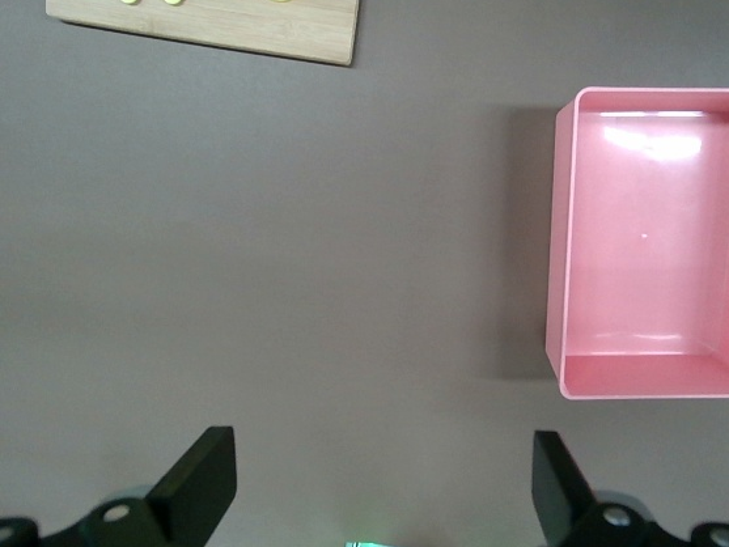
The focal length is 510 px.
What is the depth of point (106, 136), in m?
0.584
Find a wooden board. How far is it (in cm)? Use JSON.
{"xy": [223, 12], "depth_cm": 55.1}
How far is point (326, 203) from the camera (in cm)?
60.1
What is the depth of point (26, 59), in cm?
56.8
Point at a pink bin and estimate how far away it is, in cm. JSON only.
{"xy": [682, 182], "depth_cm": 59.7}
